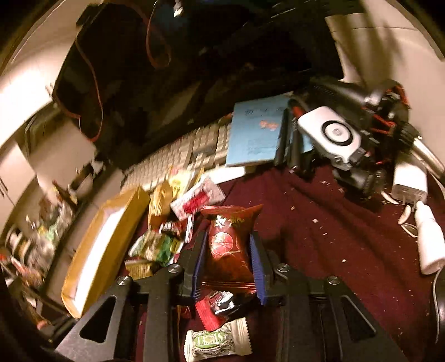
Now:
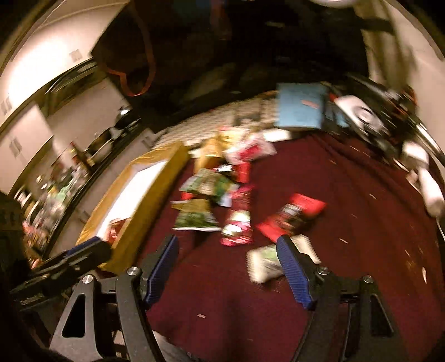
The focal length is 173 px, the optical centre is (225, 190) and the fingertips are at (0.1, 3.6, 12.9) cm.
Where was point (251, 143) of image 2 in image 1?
[197, 192]
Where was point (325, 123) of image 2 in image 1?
[286, 151]
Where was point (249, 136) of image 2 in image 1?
[196, 180]
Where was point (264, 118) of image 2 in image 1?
[218, 152]
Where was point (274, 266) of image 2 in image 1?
[200, 353]
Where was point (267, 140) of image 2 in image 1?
[216, 182]
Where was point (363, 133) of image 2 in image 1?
[335, 159]
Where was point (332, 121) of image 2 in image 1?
[295, 146]
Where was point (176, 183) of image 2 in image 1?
[136, 234]
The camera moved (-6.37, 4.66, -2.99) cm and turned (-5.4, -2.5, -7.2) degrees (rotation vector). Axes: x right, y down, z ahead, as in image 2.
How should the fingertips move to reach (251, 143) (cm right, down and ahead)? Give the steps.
Same point in image 1: (197, 192)
Lens distortion: small
Without the rotation = (197, 192) rotated by (5.4, 2.5, 7.2) degrees = (206, 173)
Disparity in x = 206 - 251 = -45 px
Pixels from centre = 206 - 225 = -19 px
Depth = (focal length * move right - pixels from centre * move ahead) / disparity = (173 * (-6.37) - (-19) * (-2.99)) / (-45) = (-1102.01 - 56.81) / (-45) = -1158.82 / (-45) = 25.8 cm
Right of the camera: about 4.0 cm
Down from the camera: about -7.3 cm
Offset = (right, down, depth) - fingertips = (4.0, -7.3, 25.8) - (0.1, 3.6, 12.9) = (3.9, -10.9, 12.9) cm
Between the fingers? no
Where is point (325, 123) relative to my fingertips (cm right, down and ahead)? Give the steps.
Same point in image 1: (286, 151)
Lens distortion: too large to triangulate
Estimated depth: about 21.4 cm
Right of the camera: about 15.0 cm
Down from the camera: about -10.1 cm
Offset = (right, down, depth) - fingertips = (15.0, -10.1, 21.4) - (0.1, 3.6, 12.9) = (14.9, -13.7, 8.5) cm
Between the fingers? no
